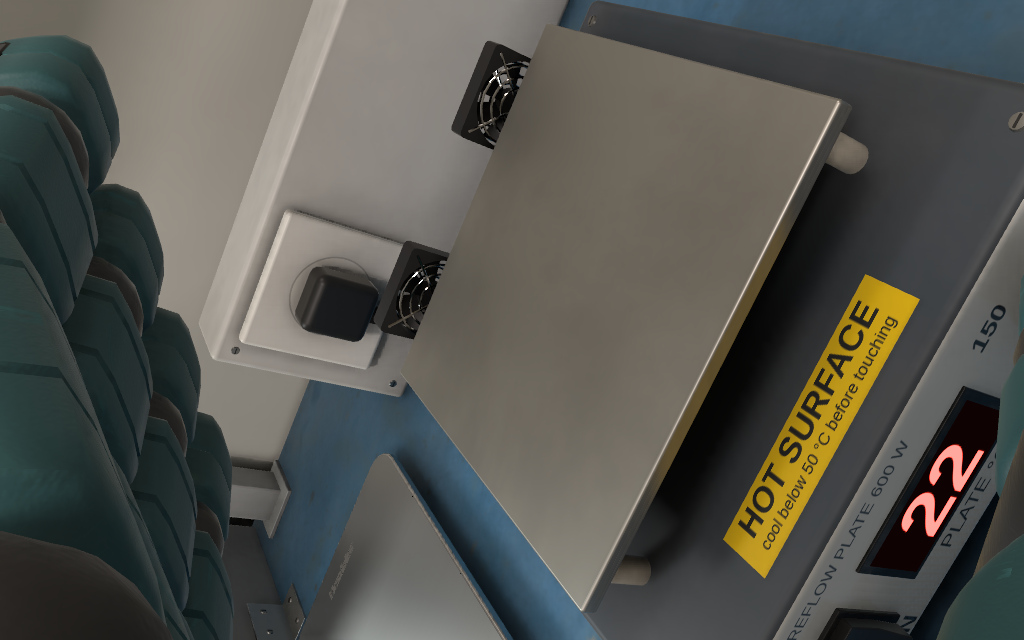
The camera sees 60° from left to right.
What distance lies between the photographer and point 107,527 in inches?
2.42

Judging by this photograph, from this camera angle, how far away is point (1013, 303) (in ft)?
0.731

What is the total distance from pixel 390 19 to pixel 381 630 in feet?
1.133

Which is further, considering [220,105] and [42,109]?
[220,105]

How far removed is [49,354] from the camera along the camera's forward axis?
7.0 cm

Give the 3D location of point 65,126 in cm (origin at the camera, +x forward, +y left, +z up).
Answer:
(13.2, 6.7, 2.9)

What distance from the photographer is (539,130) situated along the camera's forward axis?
338mm

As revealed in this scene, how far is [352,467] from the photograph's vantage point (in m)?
0.628

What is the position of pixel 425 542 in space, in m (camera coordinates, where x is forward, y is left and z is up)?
(0.491, 0.048, -0.124)

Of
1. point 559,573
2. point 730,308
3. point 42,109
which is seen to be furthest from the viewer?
point 559,573

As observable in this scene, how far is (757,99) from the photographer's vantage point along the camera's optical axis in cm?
24.8

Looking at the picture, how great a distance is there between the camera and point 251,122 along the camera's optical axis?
640 mm

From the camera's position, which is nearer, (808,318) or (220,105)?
(808,318)

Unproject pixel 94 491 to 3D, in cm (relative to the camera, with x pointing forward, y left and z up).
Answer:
(6.0, 2.9, -1.2)

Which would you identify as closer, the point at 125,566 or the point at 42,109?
the point at 125,566

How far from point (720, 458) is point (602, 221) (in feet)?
0.283

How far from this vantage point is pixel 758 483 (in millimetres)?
249

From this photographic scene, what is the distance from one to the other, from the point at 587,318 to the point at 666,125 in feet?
0.217

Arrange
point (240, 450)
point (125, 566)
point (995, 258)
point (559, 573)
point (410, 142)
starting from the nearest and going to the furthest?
point (125, 566), point (995, 258), point (559, 573), point (410, 142), point (240, 450)

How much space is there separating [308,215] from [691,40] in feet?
0.865

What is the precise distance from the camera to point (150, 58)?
59.4cm

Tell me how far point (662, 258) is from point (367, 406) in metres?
0.403

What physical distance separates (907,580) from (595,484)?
94mm
